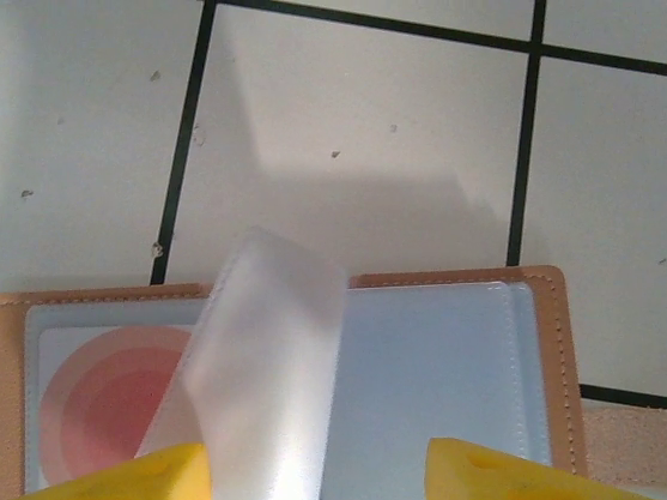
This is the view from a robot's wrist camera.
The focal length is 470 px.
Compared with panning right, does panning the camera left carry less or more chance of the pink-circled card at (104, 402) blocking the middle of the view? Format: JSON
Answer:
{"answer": "more"}
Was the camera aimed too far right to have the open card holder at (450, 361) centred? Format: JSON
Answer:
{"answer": "no"}
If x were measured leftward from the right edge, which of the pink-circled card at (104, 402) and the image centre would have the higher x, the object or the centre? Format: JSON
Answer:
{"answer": "the object"}
